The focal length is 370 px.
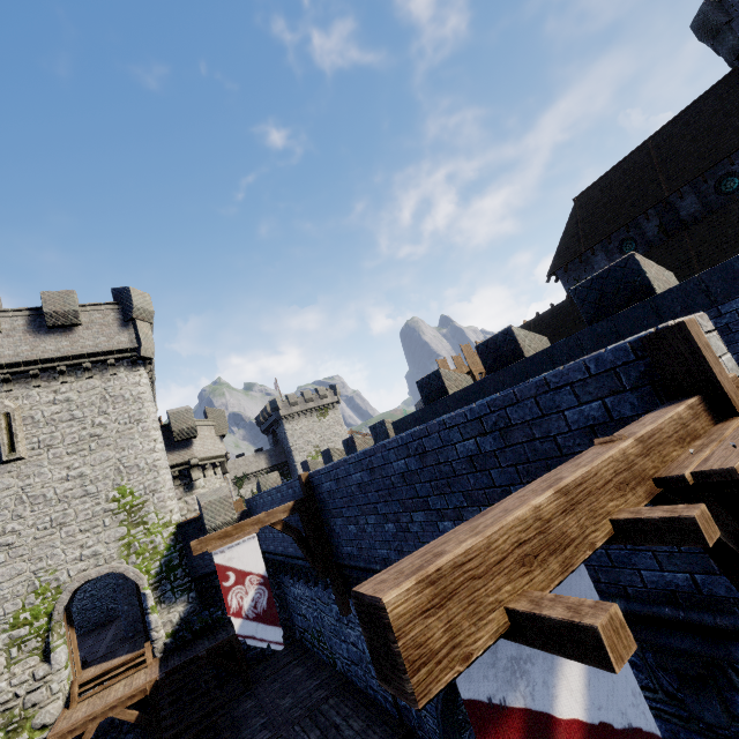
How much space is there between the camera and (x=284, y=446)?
56.1m

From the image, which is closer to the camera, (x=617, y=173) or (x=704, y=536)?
(x=704, y=536)

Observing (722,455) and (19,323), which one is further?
(19,323)

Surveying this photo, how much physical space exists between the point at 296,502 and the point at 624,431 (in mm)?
9694

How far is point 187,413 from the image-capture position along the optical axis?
2328 centimetres

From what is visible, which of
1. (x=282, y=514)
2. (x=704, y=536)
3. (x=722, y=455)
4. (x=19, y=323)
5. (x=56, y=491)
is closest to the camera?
(x=704, y=536)

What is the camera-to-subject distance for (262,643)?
8.94 m

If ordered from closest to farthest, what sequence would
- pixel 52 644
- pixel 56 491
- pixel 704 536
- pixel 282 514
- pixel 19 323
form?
pixel 704 536 < pixel 282 514 < pixel 52 644 < pixel 56 491 < pixel 19 323

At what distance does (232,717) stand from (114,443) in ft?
41.0

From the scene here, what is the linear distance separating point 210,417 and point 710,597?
27.0m

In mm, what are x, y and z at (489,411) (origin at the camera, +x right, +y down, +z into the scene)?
(1616, 570, 4996)

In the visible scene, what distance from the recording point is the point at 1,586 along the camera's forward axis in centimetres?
1459

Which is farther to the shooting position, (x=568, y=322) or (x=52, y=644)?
(x=568, y=322)

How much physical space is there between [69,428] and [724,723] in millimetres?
22328

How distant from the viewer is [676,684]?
4133mm

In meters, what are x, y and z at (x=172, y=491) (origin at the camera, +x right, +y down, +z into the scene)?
(-9.93, 6.15, 18.64)

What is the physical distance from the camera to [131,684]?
13938 mm

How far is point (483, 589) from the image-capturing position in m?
1.39

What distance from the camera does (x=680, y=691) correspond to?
4.11m

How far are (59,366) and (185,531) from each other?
10038 mm

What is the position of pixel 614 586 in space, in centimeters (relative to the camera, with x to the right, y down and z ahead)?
(266, 235, 400)

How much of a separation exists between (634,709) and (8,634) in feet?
69.9

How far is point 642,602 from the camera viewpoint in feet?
12.4
